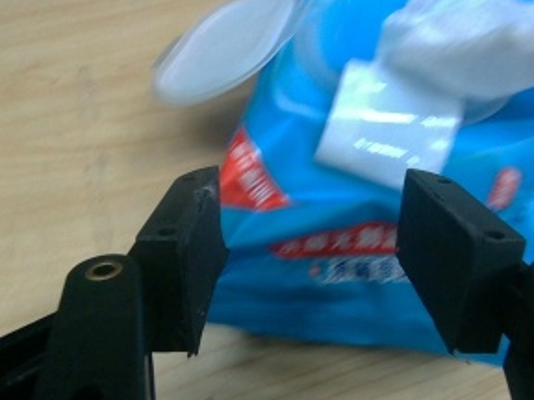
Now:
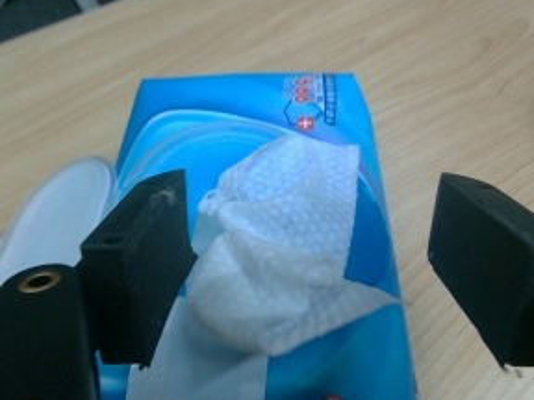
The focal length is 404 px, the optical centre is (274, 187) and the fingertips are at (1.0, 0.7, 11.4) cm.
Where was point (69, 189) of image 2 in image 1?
[248, 8]
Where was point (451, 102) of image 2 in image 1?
out of view
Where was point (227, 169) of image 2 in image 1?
out of view
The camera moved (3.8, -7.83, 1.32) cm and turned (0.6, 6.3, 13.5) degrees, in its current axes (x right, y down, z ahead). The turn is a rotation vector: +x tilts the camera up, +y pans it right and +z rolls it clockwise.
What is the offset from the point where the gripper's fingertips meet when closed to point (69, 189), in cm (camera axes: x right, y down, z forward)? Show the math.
Same point in image 1: (248, 8)
Lens distortion: small
Without the rotation = (248, 8) rotated by (-0.6, -6.3, -13.5) degrees = (162, 26)
Disparity in y = 26 - 189 = -163 px
Pixels from centre = 26 - 187 = -161 px
Depth = (focal length × move down - pixels from centre × move ahead) / disparity = (404 × (-7.83) - (-161) × 1.32) / (-163) = (-3163.32 - (-212.52)) / (-163) = -2950.8 / (-163) = 18.1 cm
Right of the camera = (x - centre x) × depth / focal length = (69 - 274) × 18.1 / 404 = -9.2 cm
Down from the camera = (y - centre y) × depth / focal length = (189 - 187) × 18.1 / 404 = 0.1 cm
From the fingertips = (right, down, depth) - fingertips = (-9.2, 0.1, 18.1) - (1.0, 0.7, 11.4) = (-10.2, -0.6, 6.7) cm
Would the fingertips close on that exact spot? no
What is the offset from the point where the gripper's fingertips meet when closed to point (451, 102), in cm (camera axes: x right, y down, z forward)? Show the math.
Same point in image 1: out of view, so can't triangulate
Depth by eye ≈ 27.4 cm
Right of the camera = (x - centre x) × depth / focal length = (451 - 274) × 27.4 / 404 = 12.0 cm
Down from the camera = (y - centre y) × depth / focal length = (102 - 187) × 27.4 / 404 = -5.8 cm
From the fingertips = (right, down, depth) - fingertips = (12.0, -5.8, 27.4) - (1.0, 0.7, 11.4) = (11.0, -6.5, 16.0) cm
Would the fingertips close on that exact spot? no
